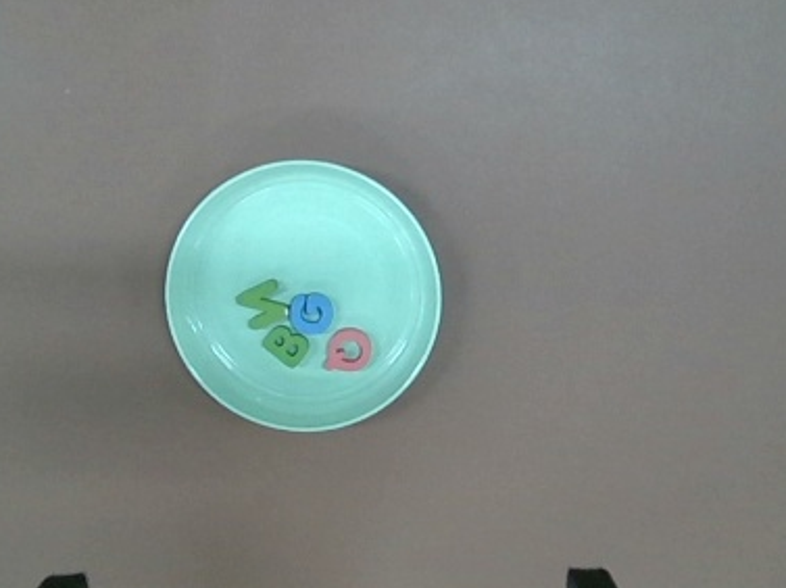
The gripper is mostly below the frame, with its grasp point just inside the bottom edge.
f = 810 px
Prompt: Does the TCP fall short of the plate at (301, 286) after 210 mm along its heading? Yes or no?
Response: yes

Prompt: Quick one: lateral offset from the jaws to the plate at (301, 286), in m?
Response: left by 0.045 m

